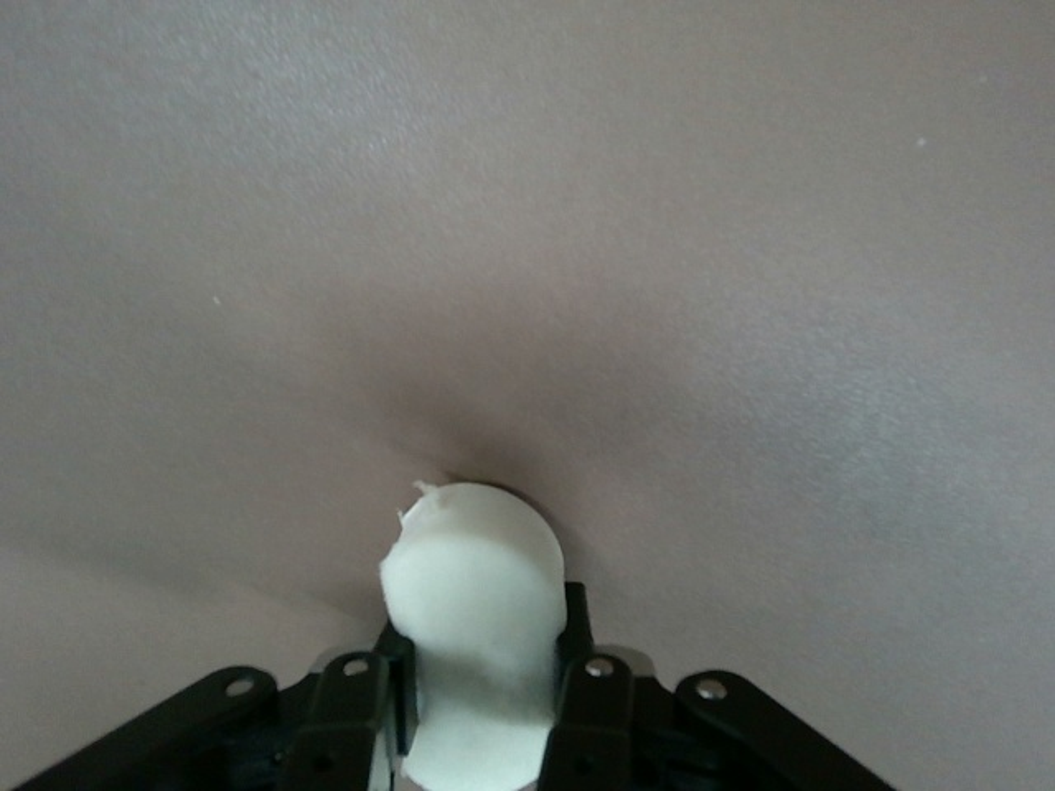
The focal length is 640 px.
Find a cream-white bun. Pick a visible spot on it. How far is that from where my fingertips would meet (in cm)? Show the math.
Where the fingertips would meet: pixel (492, 644), depth ≈ 16.4 cm
Cream-white bun: pixel (478, 569), depth ≈ 12.7 cm
Forward = object depth − fingertip depth = 12.7 − 16.4 = -3.7 cm
Right of the fingertips ≈ 0.0 cm
Down from the fingertips ≈ -2.9 cm
Straight-line distance = √(forward² + right² + down²) = √((-3.7)² + 0.0² + (-2.9)²) = 4.7 cm
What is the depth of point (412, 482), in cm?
15.5
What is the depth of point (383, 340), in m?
0.146
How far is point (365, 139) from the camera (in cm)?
13.5
